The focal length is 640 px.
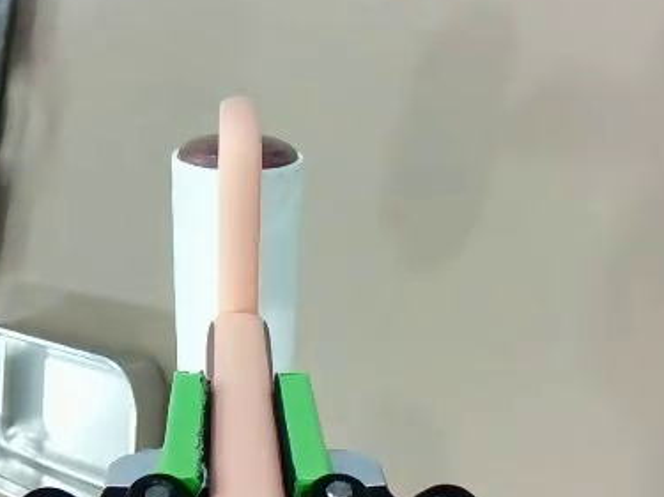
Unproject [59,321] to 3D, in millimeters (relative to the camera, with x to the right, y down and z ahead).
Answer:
(-207, 56, 458)

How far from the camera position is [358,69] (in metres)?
0.395

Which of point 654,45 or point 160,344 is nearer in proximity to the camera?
point 654,45

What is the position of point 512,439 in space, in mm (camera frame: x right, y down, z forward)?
(111, 115, 369)

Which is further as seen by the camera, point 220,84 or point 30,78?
point 30,78

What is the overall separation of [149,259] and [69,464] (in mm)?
180

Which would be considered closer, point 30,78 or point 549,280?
point 549,280

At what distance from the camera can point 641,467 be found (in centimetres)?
34.6

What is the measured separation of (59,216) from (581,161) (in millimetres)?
369

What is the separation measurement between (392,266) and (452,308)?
1.76 inches

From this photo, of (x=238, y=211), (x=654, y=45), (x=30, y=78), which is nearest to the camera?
(x=238, y=211)

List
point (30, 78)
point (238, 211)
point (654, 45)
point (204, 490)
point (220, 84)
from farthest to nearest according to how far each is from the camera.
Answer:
point (30, 78), point (220, 84), point (654, 45), point (238, 211), point (204, 490)

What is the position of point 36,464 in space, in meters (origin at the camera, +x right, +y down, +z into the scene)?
(-0.232, 0.175, 0.456)

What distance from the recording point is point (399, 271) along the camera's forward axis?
38.9cm

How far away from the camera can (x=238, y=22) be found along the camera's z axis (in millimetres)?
417

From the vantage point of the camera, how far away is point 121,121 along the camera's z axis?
44.3 centimetres

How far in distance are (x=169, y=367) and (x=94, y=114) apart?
0.640ft

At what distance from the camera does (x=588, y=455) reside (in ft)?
1.167

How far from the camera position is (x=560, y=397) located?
362 millimetres

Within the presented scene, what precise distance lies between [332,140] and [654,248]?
0.682ft

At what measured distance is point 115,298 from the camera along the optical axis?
44.4cm

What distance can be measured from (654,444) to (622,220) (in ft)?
0.447

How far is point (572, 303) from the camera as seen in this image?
36.0 cm
